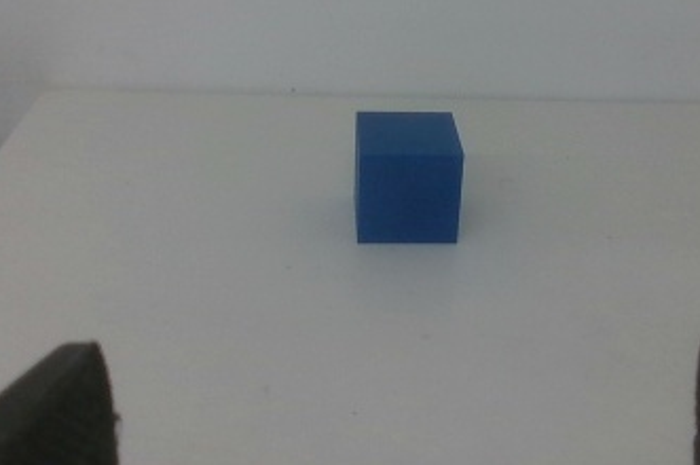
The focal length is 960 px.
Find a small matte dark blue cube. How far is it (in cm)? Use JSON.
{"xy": [409, 149], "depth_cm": 47.1}
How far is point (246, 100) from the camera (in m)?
0.650
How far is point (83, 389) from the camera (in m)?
0.107
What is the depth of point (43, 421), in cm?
9.7
